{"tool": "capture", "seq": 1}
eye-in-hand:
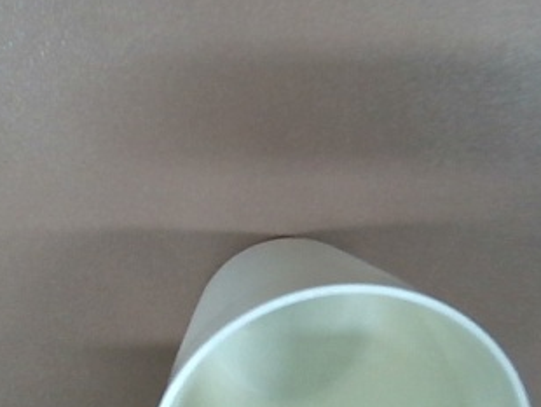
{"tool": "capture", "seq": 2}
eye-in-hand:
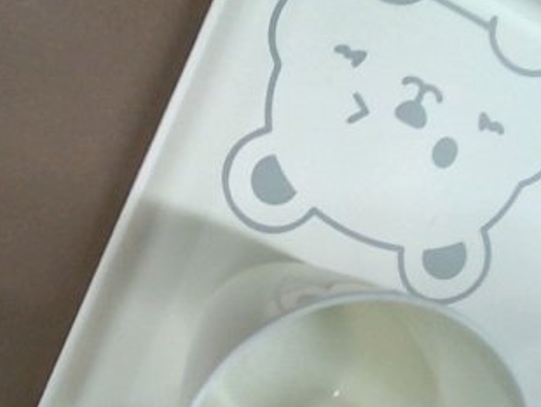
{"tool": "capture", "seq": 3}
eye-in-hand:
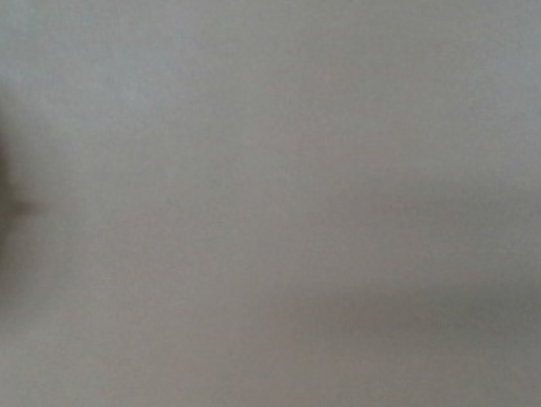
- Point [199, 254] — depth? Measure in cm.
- Maybe 56.1 centimeters.
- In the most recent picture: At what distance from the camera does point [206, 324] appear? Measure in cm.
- 56.7 centimeters, roughly.
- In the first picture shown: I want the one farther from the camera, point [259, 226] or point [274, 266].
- Looks like point [259, 226].
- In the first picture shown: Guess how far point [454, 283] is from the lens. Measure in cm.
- I'd say 21.6 centimeters.
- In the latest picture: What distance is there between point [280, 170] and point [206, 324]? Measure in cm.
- 14.3 centimeters
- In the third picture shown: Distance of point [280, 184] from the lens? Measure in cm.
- The depth is 55.4 centimeters.
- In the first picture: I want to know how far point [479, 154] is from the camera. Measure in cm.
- That's 20.9 centimeters.
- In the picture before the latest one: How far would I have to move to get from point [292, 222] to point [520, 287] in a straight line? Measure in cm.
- About 7.9 centimeters.
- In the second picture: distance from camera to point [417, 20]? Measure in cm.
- I'd say 20.5 centimeters.
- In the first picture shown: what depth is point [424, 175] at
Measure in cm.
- Somewhere near 20.9 centimeters.
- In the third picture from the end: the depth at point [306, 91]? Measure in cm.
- It's about 20.0 centimeters away.
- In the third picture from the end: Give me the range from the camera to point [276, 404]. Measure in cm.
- Point [276, 404] sits about 21.0 centimeters away.
